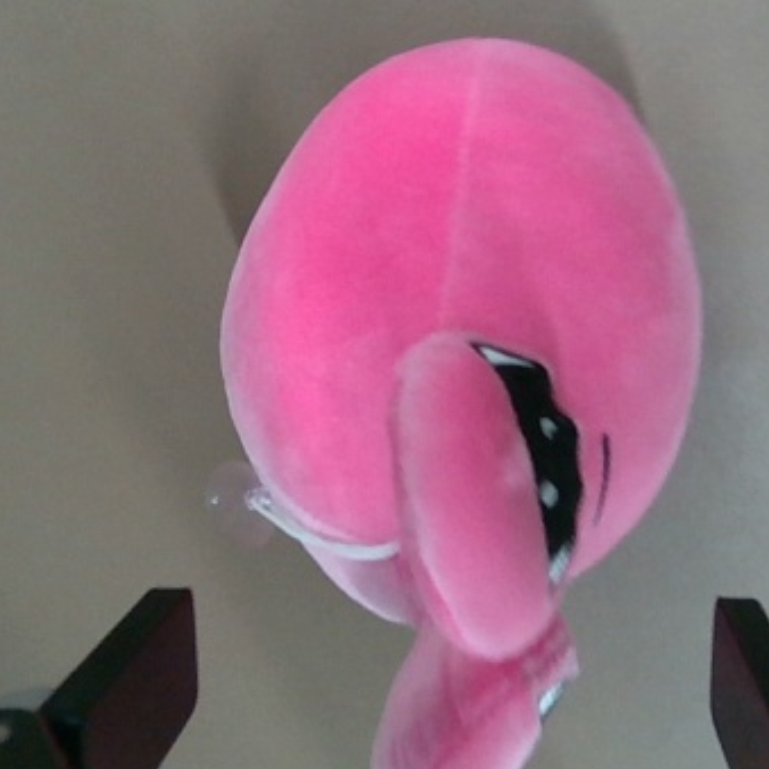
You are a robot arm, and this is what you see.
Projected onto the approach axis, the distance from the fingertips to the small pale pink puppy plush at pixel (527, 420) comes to 1 cm.
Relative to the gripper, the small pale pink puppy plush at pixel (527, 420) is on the right.
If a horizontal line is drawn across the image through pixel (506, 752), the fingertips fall above it.
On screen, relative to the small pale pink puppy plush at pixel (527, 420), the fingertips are lower.
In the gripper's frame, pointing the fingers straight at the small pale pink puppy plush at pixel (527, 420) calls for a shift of 1 cm to the right and 4 cm up.
